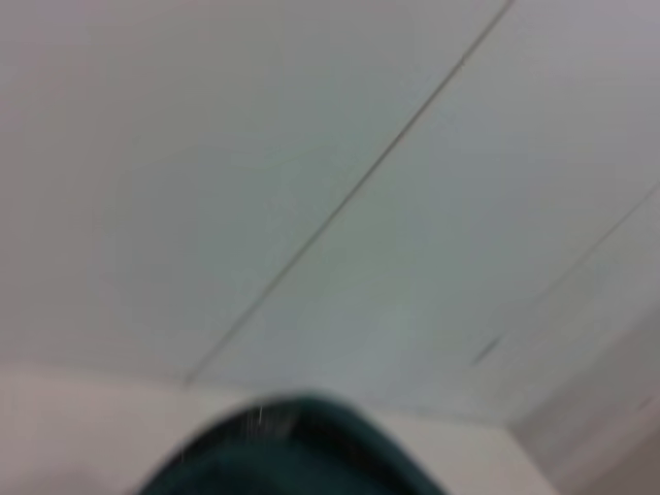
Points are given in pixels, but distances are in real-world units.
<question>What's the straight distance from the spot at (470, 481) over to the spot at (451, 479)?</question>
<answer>about 50 mm</answer>
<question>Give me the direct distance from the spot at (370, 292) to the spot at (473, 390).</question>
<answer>about 329 mm</answer>
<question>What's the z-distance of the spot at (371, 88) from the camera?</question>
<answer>about 419 mm</answer>
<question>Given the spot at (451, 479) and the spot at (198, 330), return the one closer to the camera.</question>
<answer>the spot at (198, 330)</answer>
